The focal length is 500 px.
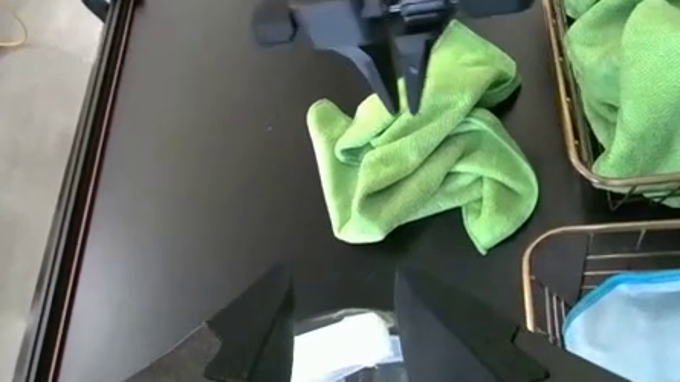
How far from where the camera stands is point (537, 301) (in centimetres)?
37.9

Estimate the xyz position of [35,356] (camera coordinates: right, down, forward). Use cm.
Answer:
(-33.9, 18.5, 52.1)

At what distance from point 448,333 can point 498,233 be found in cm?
33.8

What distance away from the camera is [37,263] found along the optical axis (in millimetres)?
1832

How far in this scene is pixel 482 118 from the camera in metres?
0.406

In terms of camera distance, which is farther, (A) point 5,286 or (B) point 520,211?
(A) point 5,286

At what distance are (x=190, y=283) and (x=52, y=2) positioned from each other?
2.509 meters

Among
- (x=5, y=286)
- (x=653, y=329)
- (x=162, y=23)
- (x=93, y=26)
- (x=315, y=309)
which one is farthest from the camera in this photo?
(x=93, y=26)

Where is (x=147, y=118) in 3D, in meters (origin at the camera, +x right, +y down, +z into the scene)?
(-0.242, -0.091, 0.603)

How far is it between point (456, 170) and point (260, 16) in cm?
19.7

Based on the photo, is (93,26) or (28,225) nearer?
(28,225)

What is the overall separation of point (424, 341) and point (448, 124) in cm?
33.9

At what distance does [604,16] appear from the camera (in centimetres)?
33.9

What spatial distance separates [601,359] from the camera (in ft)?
0.981

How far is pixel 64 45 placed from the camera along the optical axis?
2228 millimetres

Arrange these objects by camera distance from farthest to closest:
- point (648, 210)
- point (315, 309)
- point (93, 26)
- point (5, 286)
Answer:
point (93, 26), point (5, 286), point (315, 309), point (648, 210)

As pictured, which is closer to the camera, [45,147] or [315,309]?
[315,309]

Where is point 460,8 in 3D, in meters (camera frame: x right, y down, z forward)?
(0.069, -0.105, 0.293)

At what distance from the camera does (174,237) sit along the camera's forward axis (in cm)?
52.4

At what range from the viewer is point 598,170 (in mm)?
334

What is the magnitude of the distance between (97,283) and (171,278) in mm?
107

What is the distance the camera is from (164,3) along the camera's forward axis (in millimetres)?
668

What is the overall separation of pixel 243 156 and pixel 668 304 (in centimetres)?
38.8
